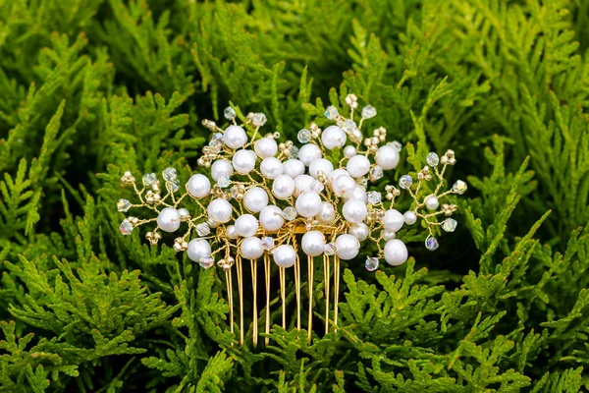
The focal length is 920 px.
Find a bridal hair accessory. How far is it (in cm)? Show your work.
Pixel: (294, 206)
Endpoints: (123, 221), (464, 189)
Size in pixels = √((464 − 123)² + (221 − 189)²) = 342 px
Real size ≈ 11.4 cm
Distance from the camera = focal length × real size / size in pixels = 920 × 11.4 / 342 = 30.7 cm
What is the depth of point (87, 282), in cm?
28.9
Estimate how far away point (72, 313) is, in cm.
29.8
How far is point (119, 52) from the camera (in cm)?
39.5
